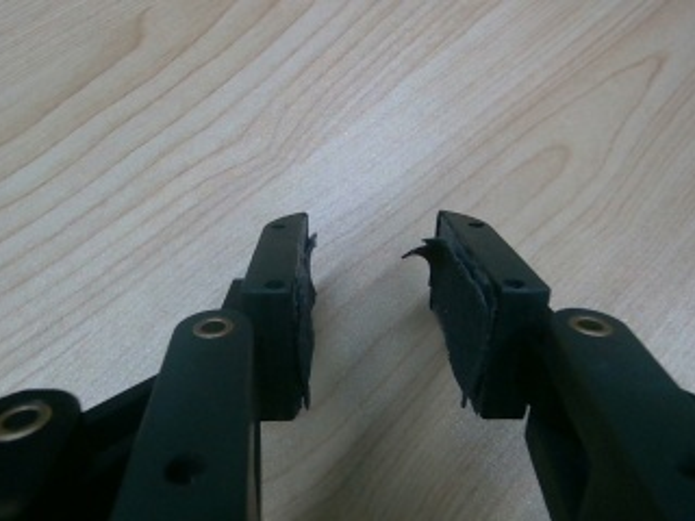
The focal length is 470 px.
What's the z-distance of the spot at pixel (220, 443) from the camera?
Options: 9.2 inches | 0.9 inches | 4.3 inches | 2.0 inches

2.0 inches

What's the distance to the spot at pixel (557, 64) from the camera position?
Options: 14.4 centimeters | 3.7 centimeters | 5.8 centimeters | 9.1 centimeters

14.4 centimeters

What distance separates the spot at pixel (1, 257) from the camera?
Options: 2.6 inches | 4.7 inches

4.7 inches

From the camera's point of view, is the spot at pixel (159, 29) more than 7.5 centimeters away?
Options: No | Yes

Yes

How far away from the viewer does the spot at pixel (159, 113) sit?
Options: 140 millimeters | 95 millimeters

140 millimeters

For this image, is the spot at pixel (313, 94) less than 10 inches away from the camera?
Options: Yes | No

Yes

